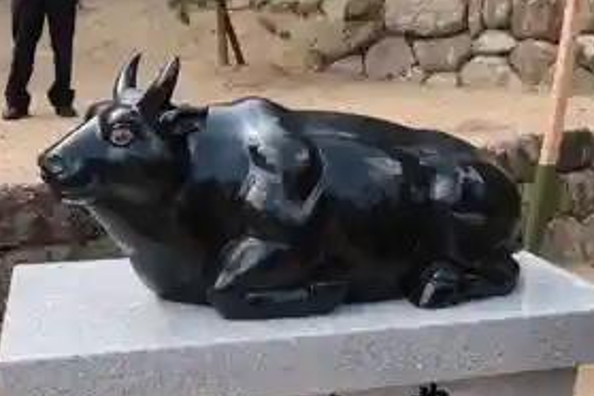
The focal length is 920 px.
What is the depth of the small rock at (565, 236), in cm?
569.9
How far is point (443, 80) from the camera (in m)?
7.520
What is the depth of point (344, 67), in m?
7.807
